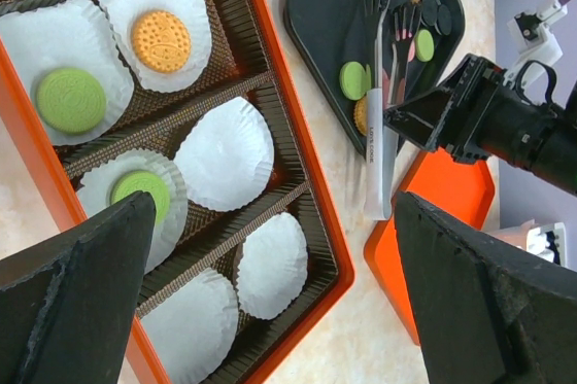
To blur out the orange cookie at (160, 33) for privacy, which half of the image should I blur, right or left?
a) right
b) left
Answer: b
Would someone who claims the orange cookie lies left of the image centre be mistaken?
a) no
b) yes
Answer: a
